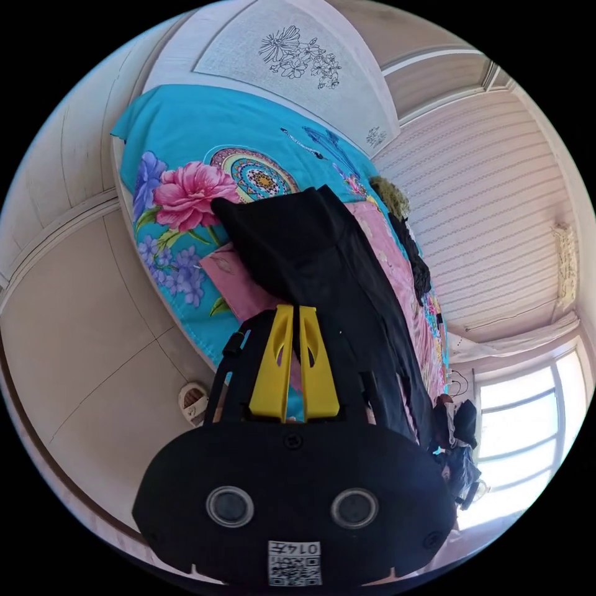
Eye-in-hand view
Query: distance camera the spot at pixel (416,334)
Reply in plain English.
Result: In this image, the depth of the spot at pixel (416,334) is roughly 619 millimeters.
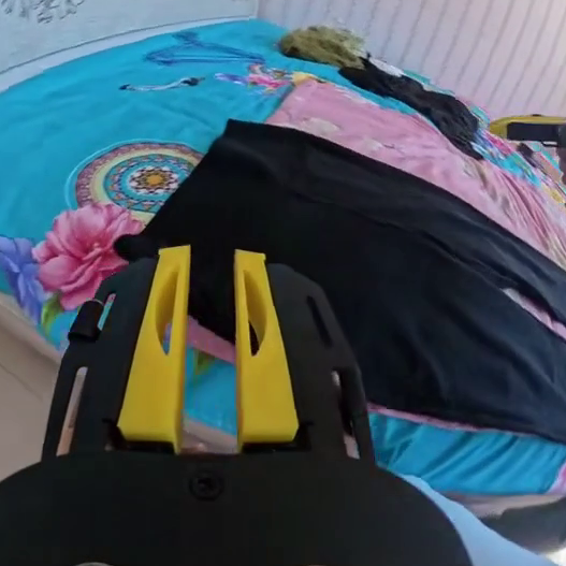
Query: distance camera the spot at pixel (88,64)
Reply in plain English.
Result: In this image, the depth of the spot at pixel (88,64) is roughly 454 millimeters.
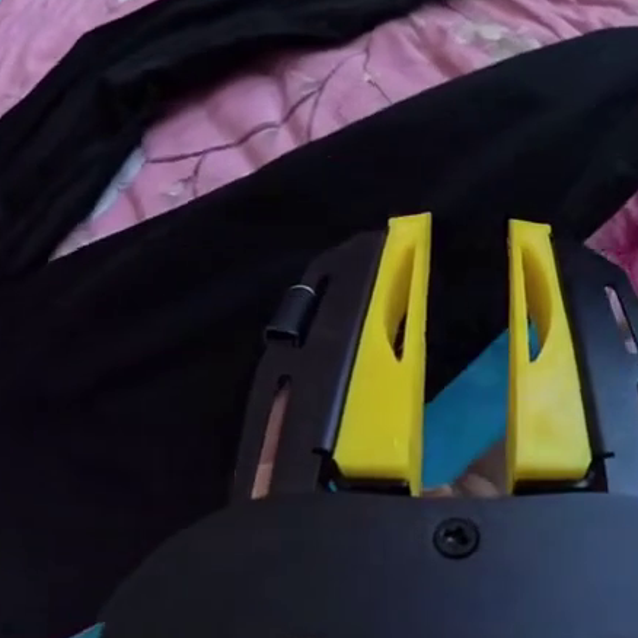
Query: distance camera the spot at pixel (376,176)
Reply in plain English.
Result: In this image, the depth of the spot at pixel (376,176) is roughly 200 millimeters.
